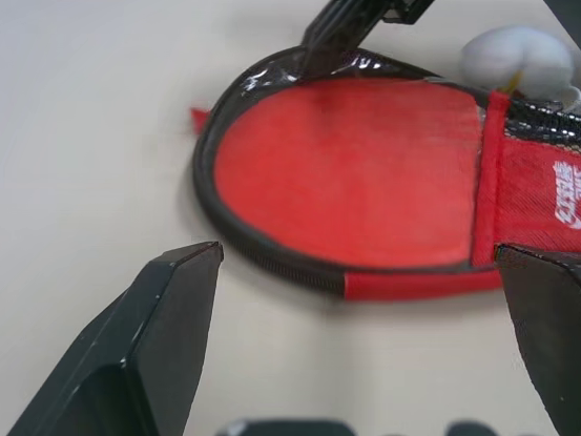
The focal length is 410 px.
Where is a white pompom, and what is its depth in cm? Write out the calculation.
Pixel: (541, 56)
Opposite edges: (463, 48), (573, 72)
Size in the image = √((573 − 463)² + (72 − 48)²) = 113 px
True size ≈ 7.3 cm
Depth = focal length × true size ÷ size in the image = 410 × 7.3 ÷ 113 = 26.5 cm
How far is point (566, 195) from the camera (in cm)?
19.9
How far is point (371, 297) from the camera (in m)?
0.174
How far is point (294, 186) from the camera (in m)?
0.205
